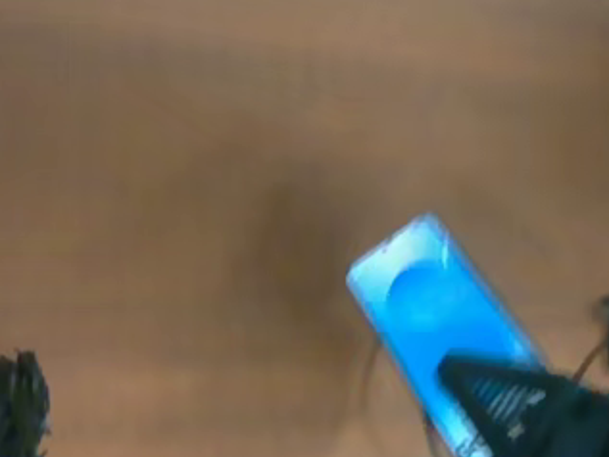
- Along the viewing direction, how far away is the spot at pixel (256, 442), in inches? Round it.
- 18in from the camera.
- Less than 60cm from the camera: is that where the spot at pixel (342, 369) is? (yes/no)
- Yes
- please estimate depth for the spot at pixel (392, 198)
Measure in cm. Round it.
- About 54cm.
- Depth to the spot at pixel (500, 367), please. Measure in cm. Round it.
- 36cm from the camera.
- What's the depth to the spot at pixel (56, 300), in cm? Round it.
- Somewhere near 45cm.
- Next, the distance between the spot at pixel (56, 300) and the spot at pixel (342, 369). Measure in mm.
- Estimated: 212mm.
